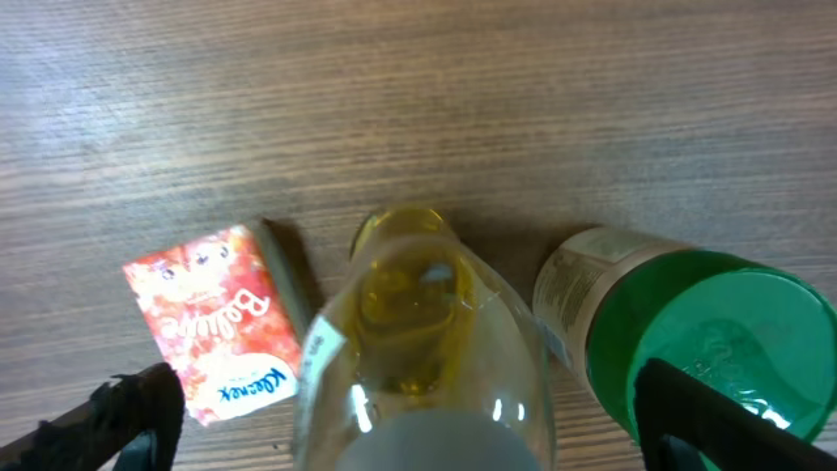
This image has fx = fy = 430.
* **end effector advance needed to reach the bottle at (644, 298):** 3 cm.
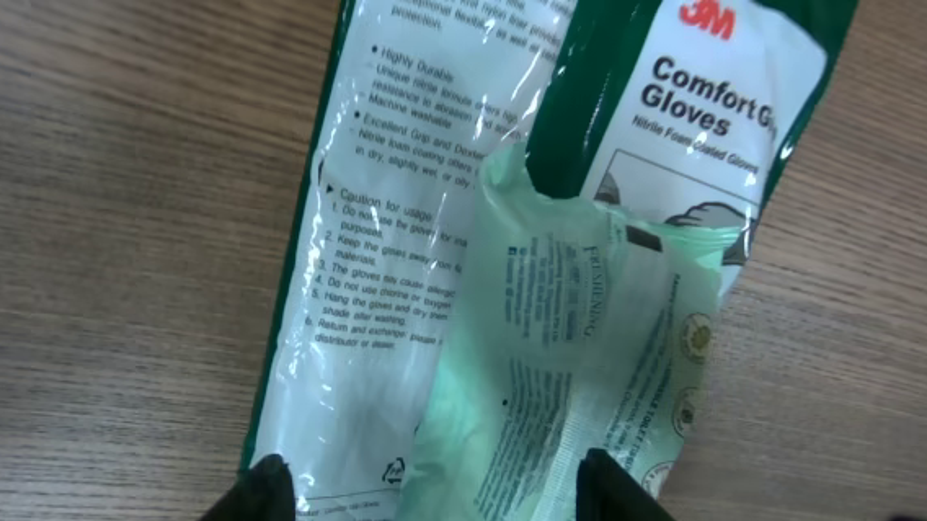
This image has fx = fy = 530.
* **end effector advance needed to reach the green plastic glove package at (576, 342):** 3 cm.
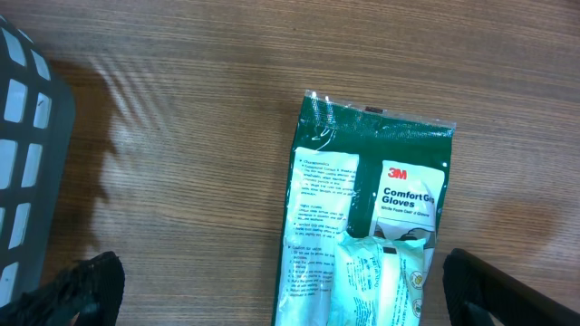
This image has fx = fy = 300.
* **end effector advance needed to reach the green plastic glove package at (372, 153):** 14 cm.
